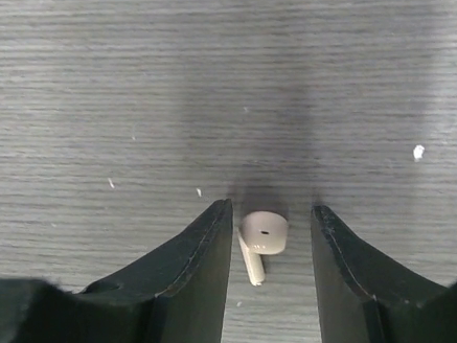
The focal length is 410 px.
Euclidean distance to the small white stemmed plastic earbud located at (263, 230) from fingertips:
0.2 in
